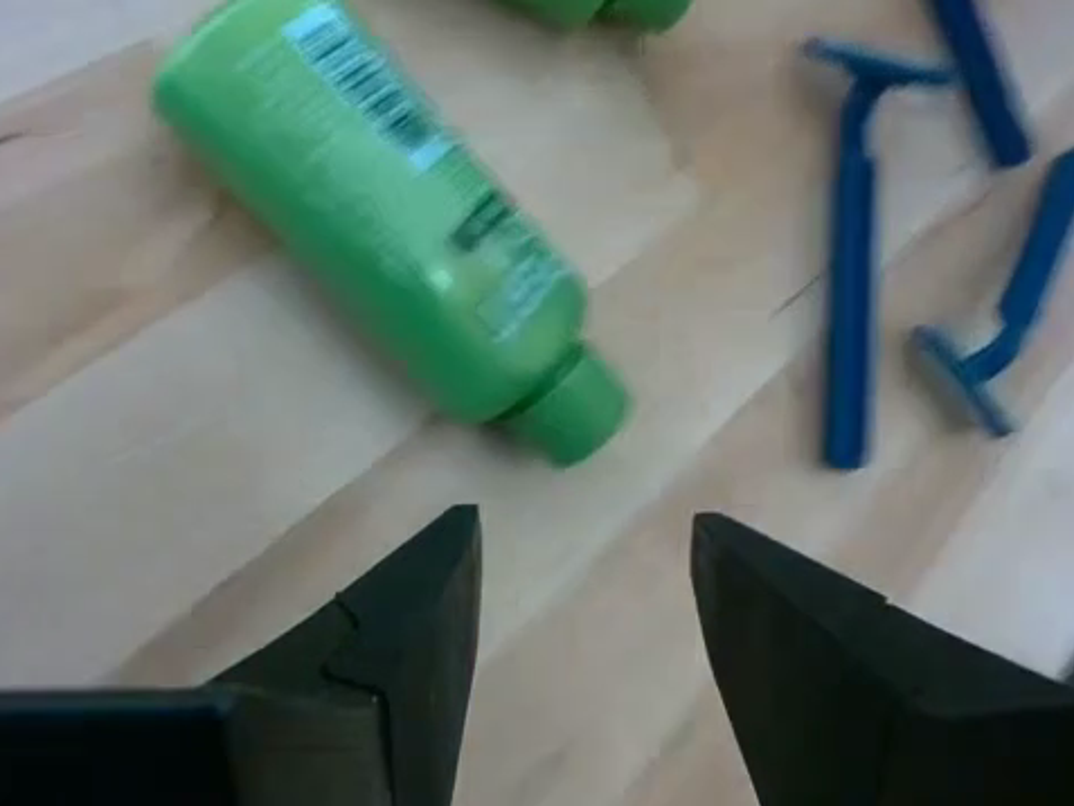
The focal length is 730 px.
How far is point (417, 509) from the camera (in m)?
0.145
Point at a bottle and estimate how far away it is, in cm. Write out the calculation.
Pixel: (386, 215)
Edges: (333, 296), (479, 162)
Size in the image = √((479 - 333)² + (296 - 162)²) = 198 px
True size ≈ 3.5 cm
Depth = focal length × true size / size in the image = 730 × 3.5 / 198 = 12.9 cm
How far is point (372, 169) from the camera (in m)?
0.119
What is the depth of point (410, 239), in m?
0.120
